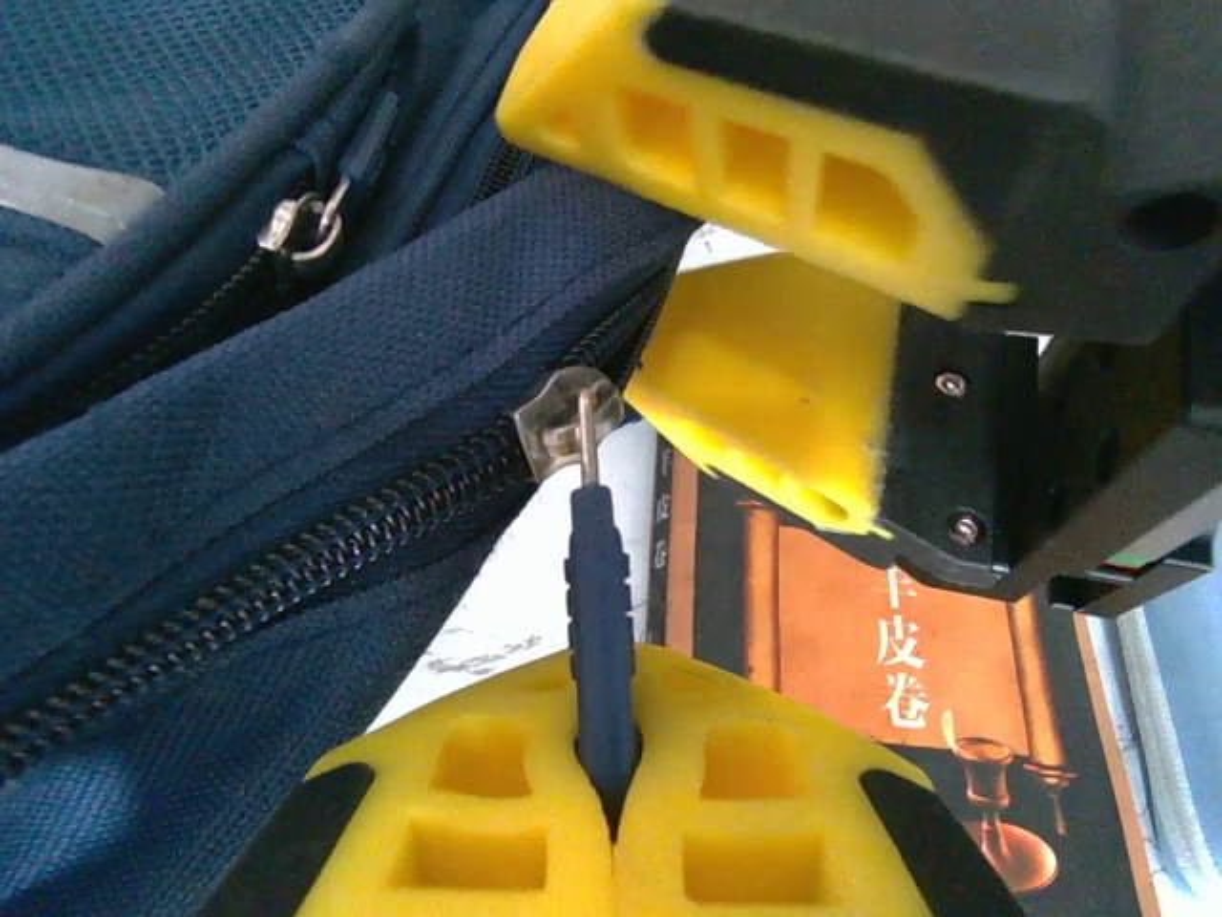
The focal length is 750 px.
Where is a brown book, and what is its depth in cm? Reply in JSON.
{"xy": [982, 688], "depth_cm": 21.9}
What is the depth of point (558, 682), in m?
0.080
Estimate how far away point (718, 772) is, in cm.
7.0
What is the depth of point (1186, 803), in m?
0.232
